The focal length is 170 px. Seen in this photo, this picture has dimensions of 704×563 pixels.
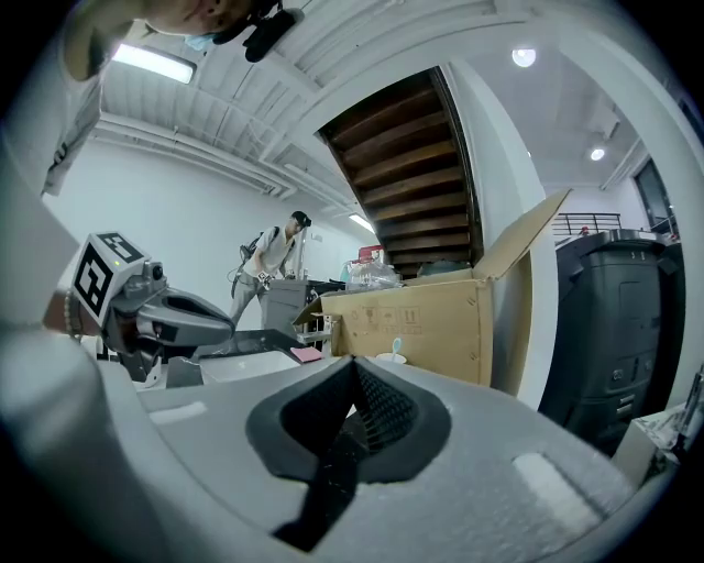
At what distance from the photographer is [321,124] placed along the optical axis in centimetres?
122.5

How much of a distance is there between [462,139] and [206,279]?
329.6 centimetres

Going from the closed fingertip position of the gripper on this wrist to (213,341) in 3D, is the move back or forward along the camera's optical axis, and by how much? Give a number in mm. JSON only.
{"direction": "forward", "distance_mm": 33}

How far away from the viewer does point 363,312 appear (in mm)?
476

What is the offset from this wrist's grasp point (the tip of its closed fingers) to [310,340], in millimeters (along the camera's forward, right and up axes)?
(336, -110, -125)

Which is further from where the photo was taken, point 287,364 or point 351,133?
point 351,133

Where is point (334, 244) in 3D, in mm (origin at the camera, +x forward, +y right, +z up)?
(3304, -352, 652)

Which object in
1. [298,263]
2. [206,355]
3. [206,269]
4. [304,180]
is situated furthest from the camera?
[298,263]

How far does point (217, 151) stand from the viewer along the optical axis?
1.43 metres

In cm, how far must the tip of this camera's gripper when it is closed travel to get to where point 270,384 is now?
5.7

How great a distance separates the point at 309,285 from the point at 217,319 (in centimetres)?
76.5

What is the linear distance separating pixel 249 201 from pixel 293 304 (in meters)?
2.05

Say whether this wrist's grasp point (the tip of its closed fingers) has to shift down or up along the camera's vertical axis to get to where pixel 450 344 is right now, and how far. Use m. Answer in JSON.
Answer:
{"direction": "down", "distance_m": 0.095}

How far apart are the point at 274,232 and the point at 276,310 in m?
0.85

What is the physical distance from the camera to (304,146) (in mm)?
1503

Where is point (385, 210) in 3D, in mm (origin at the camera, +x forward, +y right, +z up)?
(1972, 414, 829)

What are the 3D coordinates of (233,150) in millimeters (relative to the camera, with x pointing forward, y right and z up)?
(1644, -1616, 1731)

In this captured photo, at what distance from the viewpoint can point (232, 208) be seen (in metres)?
1.92

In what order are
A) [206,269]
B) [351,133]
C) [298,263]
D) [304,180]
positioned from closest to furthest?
[351,133] < [206,269] < [304,180] < [298,263]

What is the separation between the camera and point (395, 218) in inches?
76.97

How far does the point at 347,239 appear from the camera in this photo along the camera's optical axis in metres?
3.53

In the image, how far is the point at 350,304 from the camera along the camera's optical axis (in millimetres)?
513

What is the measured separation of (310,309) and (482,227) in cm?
217.4

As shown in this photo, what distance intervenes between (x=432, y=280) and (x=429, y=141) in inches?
53.78

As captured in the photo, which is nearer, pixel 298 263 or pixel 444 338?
pixel 444 338

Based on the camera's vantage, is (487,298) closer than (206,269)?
Yes

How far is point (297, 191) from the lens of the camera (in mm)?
2525
